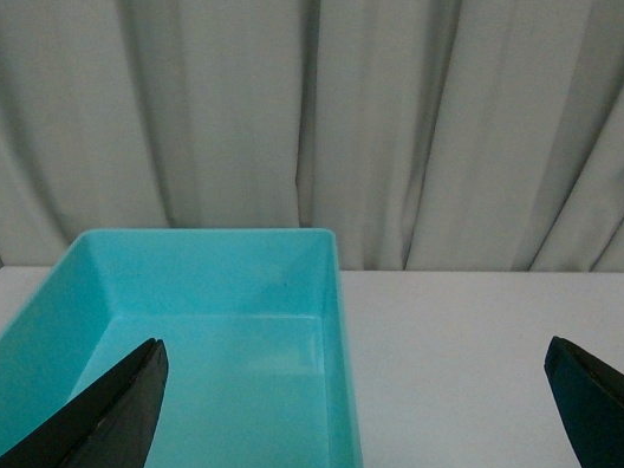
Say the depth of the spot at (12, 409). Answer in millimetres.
327 mm.
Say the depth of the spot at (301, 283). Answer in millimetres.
472 mm.
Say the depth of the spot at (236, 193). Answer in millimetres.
501 mm.
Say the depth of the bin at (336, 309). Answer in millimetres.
363 mm.
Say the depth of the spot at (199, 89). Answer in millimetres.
440 mm.
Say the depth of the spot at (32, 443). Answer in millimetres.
67 mm.
